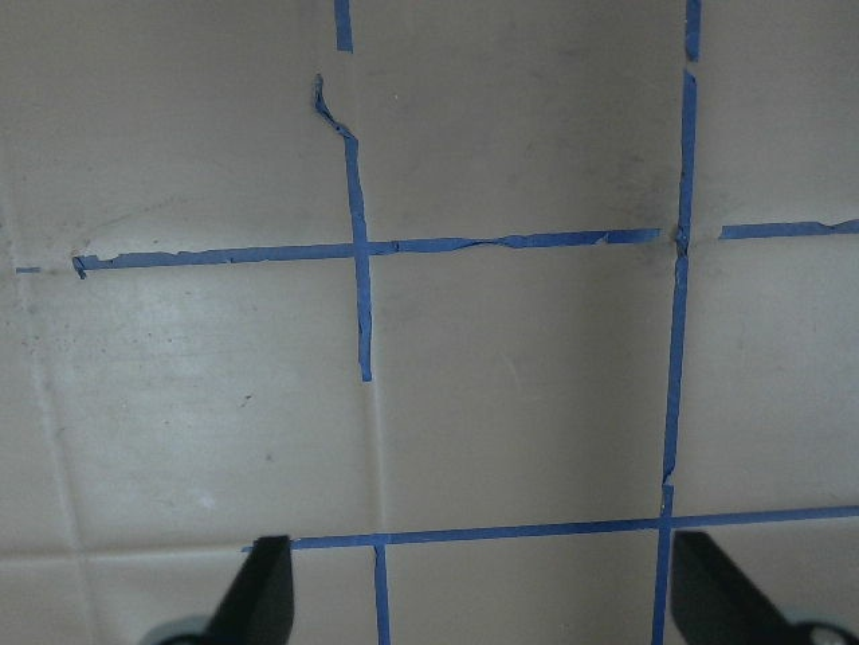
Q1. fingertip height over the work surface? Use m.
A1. 0.311 meters

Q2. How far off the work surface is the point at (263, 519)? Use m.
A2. 0.000 meters

